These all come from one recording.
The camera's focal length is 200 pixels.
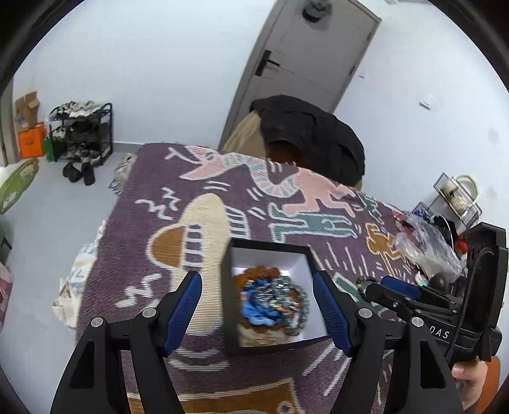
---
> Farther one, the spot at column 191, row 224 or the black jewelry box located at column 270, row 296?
The spot at column 191, row 224
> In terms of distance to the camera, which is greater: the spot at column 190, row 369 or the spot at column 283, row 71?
The spot at column 283, row 71
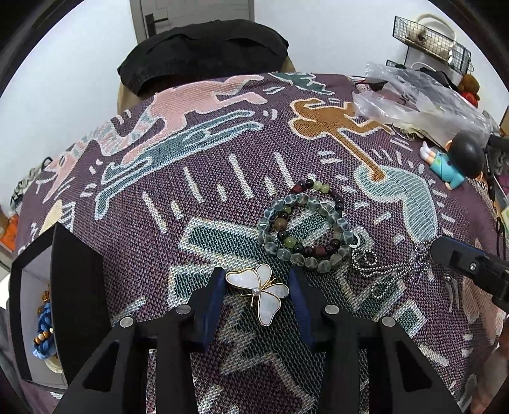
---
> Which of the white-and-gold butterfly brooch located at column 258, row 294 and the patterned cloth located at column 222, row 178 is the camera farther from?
The patterned cloth
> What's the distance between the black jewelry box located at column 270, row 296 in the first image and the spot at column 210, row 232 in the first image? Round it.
Around 5 inches
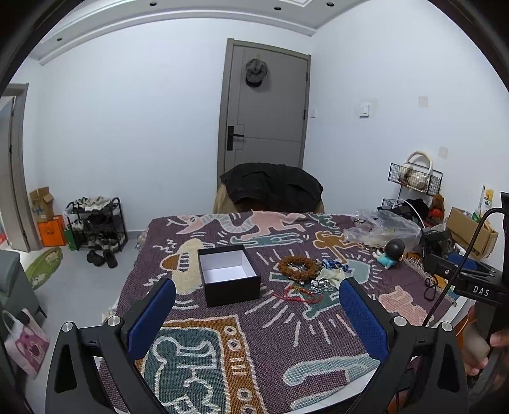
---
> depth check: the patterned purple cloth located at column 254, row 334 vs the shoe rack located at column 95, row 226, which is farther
The shoe rack
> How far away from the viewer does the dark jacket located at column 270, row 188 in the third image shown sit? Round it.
Around 35 inches
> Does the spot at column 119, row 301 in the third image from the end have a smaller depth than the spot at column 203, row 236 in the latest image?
Yes
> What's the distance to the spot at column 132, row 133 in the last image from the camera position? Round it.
Around 56 inches
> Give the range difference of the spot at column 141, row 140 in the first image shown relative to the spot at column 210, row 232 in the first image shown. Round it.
Around 45 inches
